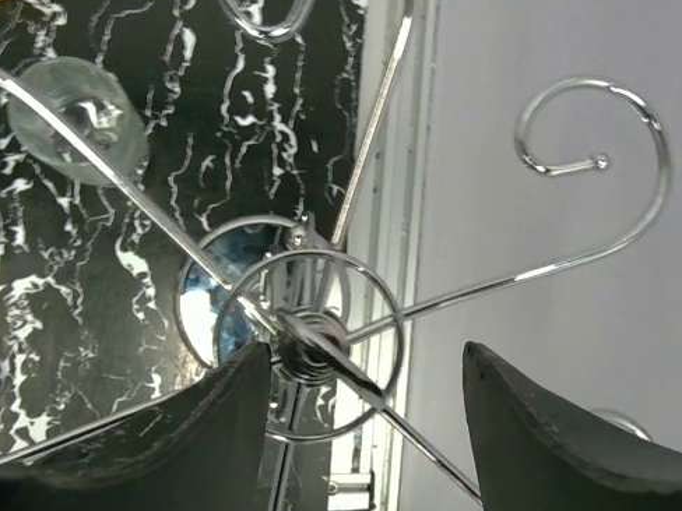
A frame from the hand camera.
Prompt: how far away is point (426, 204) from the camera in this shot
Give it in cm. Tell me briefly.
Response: Looking through the camera, point (426, 204) is about 53.0 cm away.

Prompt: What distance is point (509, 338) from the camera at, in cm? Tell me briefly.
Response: The camera sees point (509, 338) at a depth of 35.3 cm.

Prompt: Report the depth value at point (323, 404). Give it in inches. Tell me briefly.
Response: Point (323, 404) sits 19.0 in from the camera.

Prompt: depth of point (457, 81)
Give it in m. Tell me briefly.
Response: Point (457, 81) has a depth from the camera of 0.475 m.

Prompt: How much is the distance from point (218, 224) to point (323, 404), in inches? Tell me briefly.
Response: The estimated distance from point (323, 404) to point (218, 224) is 7.1 in.

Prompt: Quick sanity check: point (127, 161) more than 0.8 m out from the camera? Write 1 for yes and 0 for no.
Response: 0

